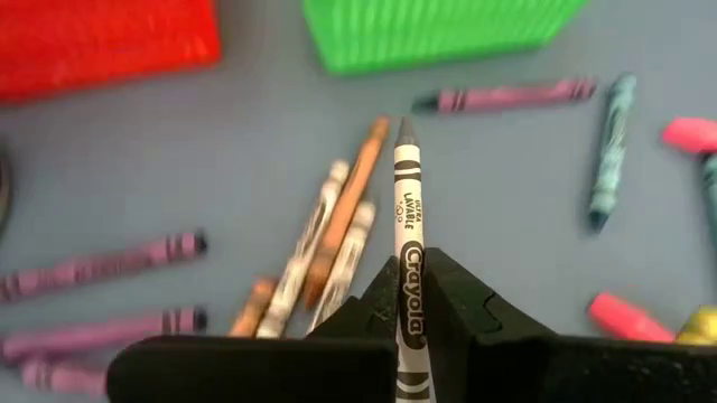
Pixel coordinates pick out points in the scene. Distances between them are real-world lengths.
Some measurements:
Between the spot at pixel x=547, y=95 and the spot at pixel x=375, y=155, what's the distance? No need to be exact. Answer in a sentence.
Measured point to point, the spot at pixel x=547, y=95 and the spot at pixel x=375, y=155 are 9 cm apart.
Between the spot at pixel x=304, y=283 and the spot at pixel x=133, y=113, what's the distance? No need to be exact. Answer in a sentence.
Measured point to point, the spot at pixel x=304, y=283 and the spot at pixel x=133, y=113 are 13 cm apart.
Between the spot at pixel x=105, y=268 and the spot at pixel x=378, y=105, what's the distance? No need to be exact. Answer in a sentence.
Measured point to point, the spot at pixel x=105, y=268 and the spot at pixel x=378, y=105 are 14 cm apart.
What's the depth of the spot at pixel x=191, y=287 in this frame? No need to be exact. Answer in a sentence.
The estimated depth of the spot at pixel x=191, y=287 from the camera is 14 cm.
The spot at pixel x=304, y=283 is how far from the camera? No need to be exact. Answer in a sentence.
The estimated depth of the spot at pixel x=304, y=283 from the camera is 14 cm.
Can you tell how far the spot at pixel x=133, y=113 is from the camera? No need to be exact. Answer in a sentence.
Along the camera's viewing axis, the spot at pixel x=133, y=113 is 18 cm out.
